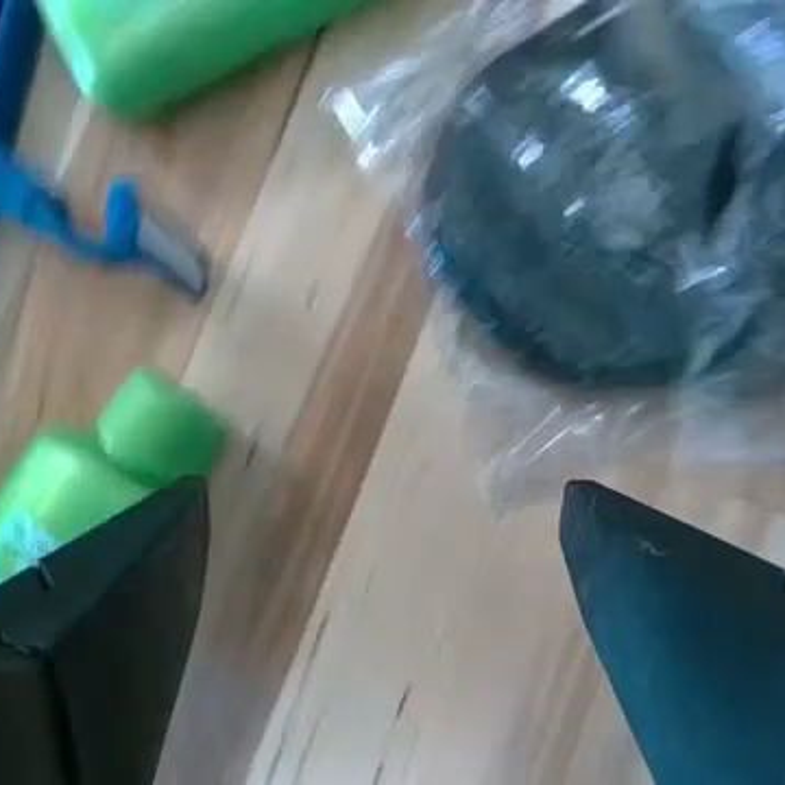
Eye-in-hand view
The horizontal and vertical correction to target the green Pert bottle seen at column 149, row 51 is 5 centimeters to the left and 7 centimeters up.
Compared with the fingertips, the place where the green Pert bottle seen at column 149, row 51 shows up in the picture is higher.
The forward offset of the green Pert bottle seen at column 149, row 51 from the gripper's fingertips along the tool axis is 6 centimeters.
